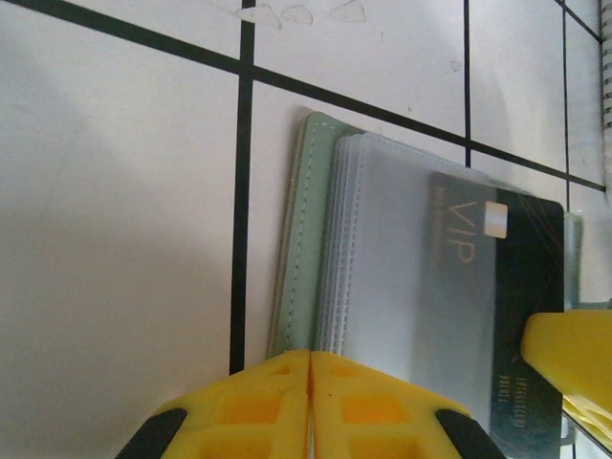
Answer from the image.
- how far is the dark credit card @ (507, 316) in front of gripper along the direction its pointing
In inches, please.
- 1.5 in
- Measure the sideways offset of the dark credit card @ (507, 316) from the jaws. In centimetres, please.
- right 7.1 cm
